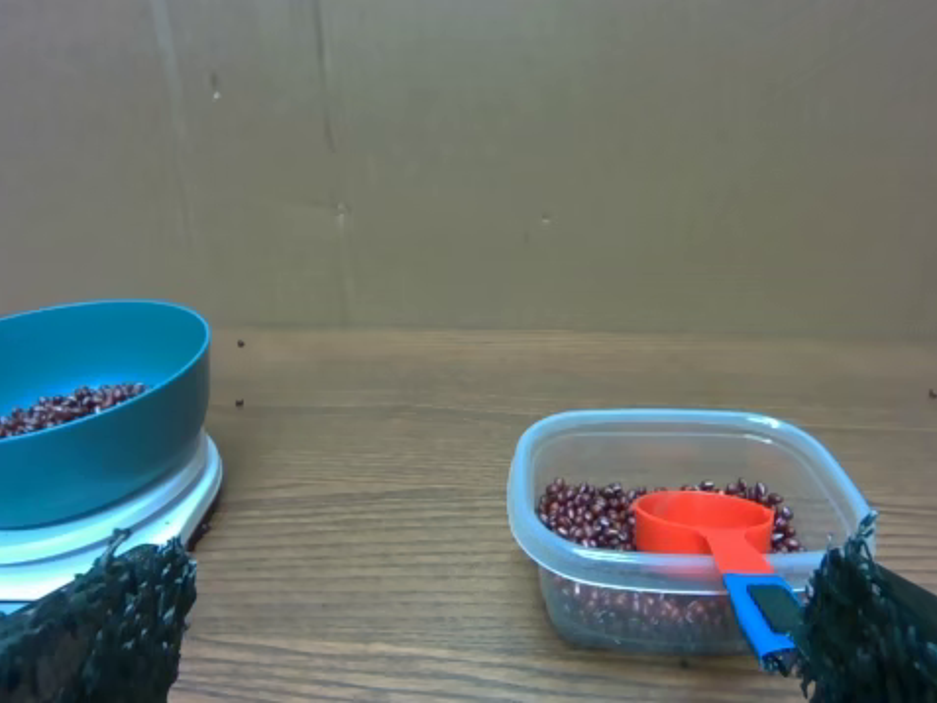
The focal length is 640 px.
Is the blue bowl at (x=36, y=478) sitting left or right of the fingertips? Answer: Left.
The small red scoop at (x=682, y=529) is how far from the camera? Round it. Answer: 11 in.
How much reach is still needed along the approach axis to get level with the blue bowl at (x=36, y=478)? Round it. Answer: 6 in.
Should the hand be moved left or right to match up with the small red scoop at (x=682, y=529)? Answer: Right.
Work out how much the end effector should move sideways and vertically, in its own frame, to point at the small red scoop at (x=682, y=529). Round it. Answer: 3 in right, 5 in down.
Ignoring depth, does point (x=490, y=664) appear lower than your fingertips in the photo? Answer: Yes.
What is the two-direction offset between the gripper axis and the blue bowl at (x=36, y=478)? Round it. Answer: 8 in left, 4 in down.
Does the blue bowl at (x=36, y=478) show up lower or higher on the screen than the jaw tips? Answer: Higher.
